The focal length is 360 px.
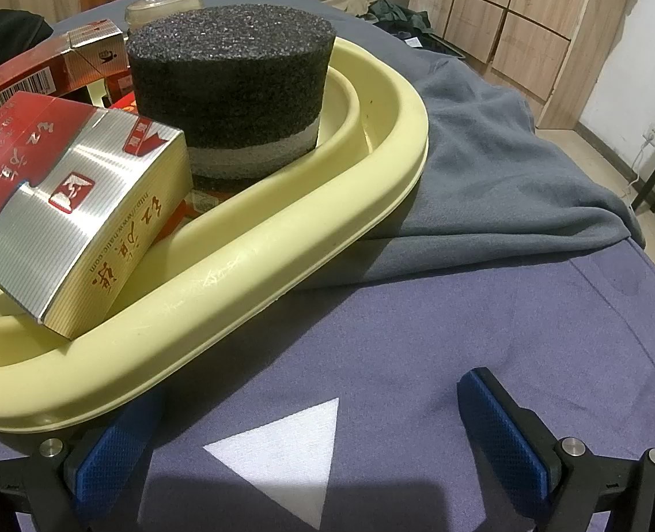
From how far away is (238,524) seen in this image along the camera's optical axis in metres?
0.080

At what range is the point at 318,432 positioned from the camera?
0.329ft

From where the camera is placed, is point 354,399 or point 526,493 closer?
point 526,493

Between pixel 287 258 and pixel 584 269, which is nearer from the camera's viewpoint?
pixel 287 258

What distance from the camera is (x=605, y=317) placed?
0.135 m

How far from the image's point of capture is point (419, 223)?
14.5 centimetres

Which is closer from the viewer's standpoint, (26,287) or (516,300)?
(26,287)

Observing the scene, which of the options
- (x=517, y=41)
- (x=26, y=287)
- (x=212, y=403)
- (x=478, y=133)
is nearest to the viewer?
(x=26, y=287)

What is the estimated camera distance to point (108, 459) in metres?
0.067

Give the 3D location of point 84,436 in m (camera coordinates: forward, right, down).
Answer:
(0.066, -0.057, 0.040)

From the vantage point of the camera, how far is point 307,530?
81 millimetres

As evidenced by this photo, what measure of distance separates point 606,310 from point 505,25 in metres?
1.714

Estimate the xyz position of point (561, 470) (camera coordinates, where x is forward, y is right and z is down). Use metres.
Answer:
(0.060, 0.052, 0.044)

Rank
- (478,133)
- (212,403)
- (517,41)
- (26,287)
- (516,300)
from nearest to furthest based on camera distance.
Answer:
(26,287) < (212,403) < (516,300) < (478,133) < (517,41)

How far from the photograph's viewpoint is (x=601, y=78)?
126.2 cm

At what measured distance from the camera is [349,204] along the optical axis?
9.4 centimetres

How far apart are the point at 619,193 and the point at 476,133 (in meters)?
1.558

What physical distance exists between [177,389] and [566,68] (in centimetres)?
172.6

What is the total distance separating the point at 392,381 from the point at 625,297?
0.140 meters

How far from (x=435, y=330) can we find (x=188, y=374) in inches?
3.33

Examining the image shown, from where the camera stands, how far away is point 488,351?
0.399 feet

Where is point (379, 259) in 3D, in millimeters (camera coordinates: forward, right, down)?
(136, 19, -3)

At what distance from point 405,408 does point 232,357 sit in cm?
5.6
